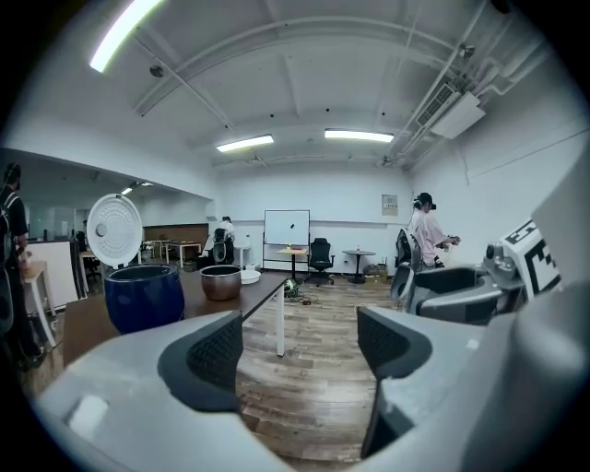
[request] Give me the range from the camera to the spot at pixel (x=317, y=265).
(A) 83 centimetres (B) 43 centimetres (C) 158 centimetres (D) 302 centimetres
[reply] D
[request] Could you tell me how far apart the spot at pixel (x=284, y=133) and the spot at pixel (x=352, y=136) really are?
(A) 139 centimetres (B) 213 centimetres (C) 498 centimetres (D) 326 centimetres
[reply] A
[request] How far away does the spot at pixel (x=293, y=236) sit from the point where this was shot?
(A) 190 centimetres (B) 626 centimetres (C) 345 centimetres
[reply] C
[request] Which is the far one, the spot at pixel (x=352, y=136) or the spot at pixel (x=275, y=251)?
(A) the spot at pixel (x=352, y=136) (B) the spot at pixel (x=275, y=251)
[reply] B
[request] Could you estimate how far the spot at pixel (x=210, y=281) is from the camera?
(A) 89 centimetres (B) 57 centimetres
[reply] B
